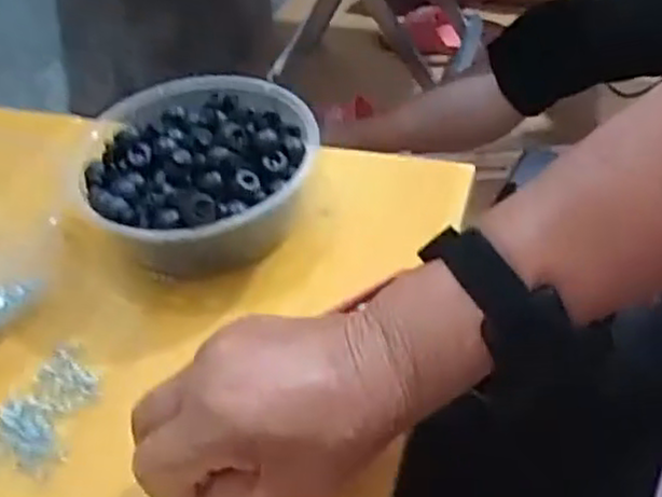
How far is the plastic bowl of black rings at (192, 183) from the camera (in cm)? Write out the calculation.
Edge pixels: (79, 172), (311, 172)
Actual span ≈ 14.0 cm
Span in the image = 311 - 79 = 232 px
Focal length ≈ 790 px
Depth = focal length · actual span / span in the image = 790 · 14.0 / 232 = 47.7 cm
